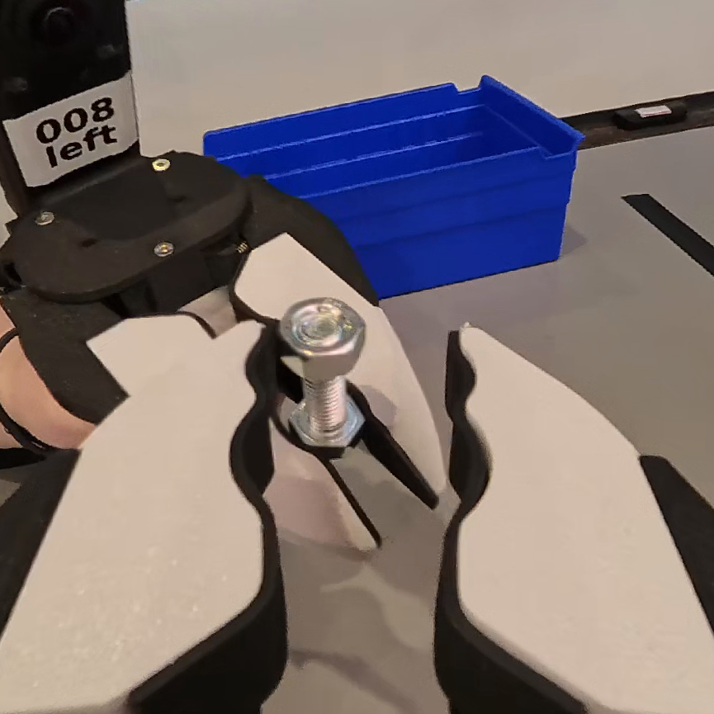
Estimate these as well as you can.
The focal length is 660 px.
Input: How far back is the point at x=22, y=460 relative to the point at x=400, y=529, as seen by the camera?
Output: 8.5 cm
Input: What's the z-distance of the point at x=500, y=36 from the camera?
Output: 278.6 cm
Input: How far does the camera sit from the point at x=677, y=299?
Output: 47.9 cm
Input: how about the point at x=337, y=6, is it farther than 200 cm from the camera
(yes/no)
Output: Yes
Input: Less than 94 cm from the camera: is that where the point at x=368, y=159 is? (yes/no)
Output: Yes
